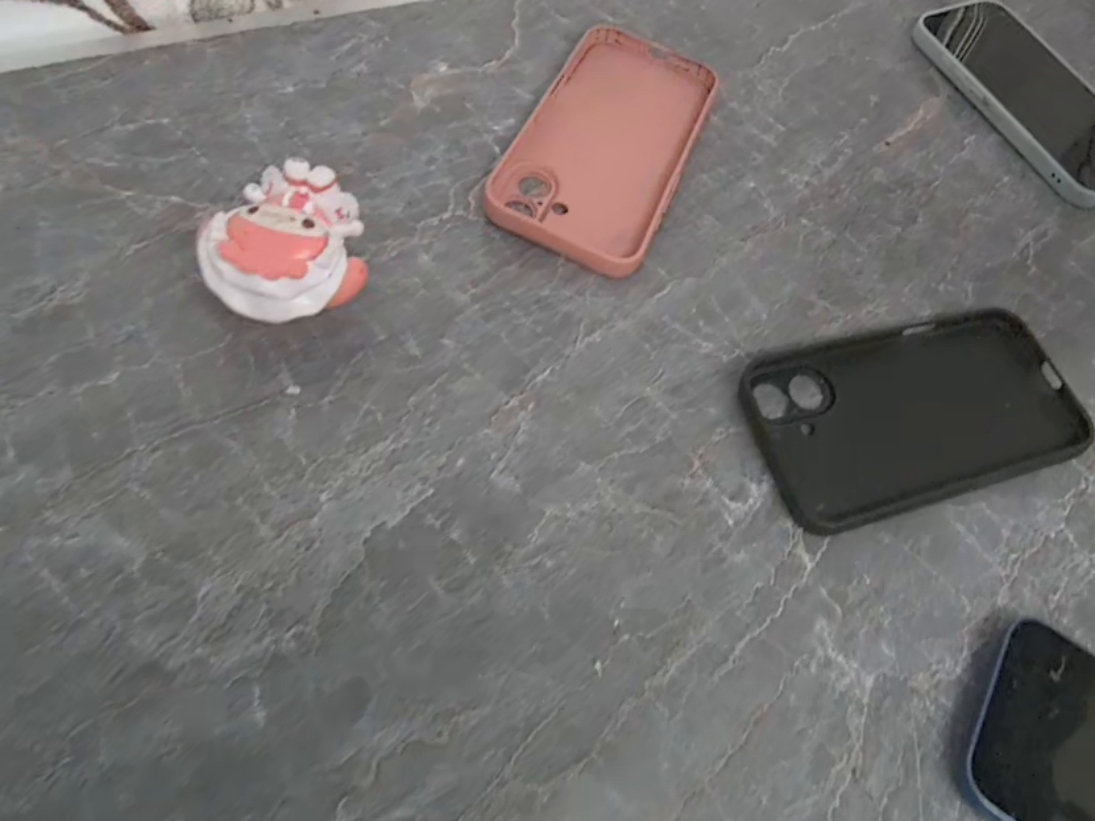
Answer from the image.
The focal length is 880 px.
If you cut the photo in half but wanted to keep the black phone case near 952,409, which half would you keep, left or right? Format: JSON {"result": "right"}
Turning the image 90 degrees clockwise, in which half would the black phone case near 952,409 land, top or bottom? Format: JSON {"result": "bottom"}
